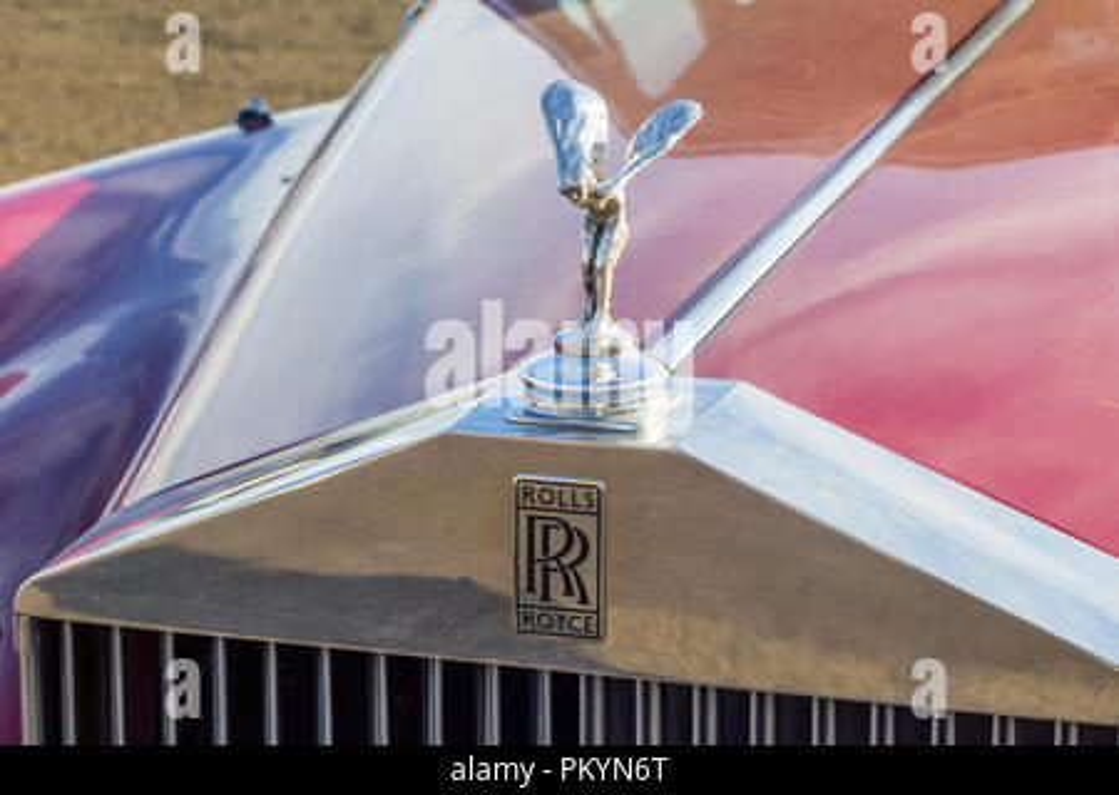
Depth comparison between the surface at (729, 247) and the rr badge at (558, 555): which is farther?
The surface at (729, 247).
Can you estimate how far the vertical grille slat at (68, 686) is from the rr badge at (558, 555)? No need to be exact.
23 centimeters.
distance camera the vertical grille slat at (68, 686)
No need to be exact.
104 centimeters.
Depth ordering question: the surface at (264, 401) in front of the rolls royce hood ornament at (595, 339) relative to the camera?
Nope.
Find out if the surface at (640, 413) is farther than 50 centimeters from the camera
Yep.
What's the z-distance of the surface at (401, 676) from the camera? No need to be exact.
101 centimeters.
